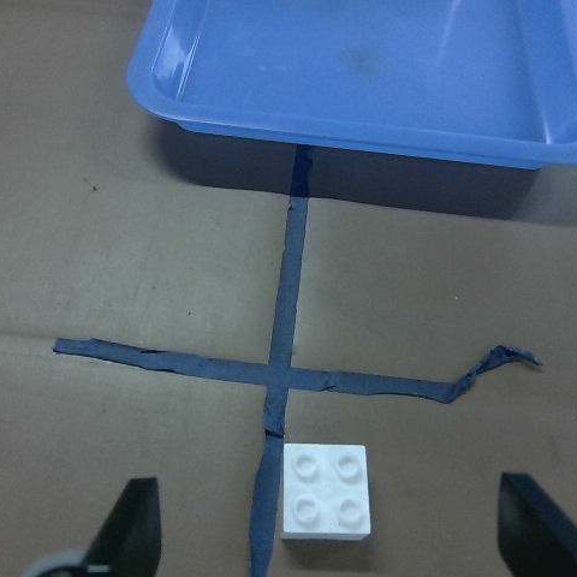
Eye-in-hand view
Q: Which sideways direction, as seen in the image, moves the gripper away from the tape cross at pixel x=280, y=379?
1: left
2: right
A: 2: right
Q: Does the block at pixel x=327, y=493 lie within 4.2 centimetres of the gripper's line of approach?
1: Yes
2: No
A: 1: Yes
